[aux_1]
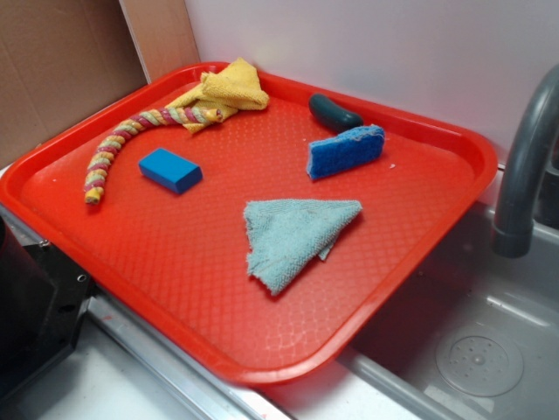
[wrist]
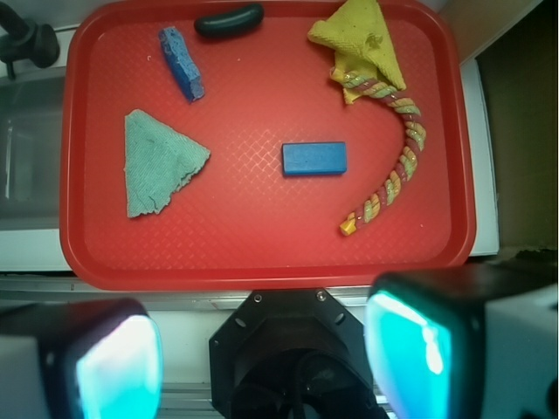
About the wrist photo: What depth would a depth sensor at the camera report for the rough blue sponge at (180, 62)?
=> 0.269 m
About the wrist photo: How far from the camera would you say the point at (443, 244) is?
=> 0.290 m
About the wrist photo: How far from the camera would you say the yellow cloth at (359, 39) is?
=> 0.263 m
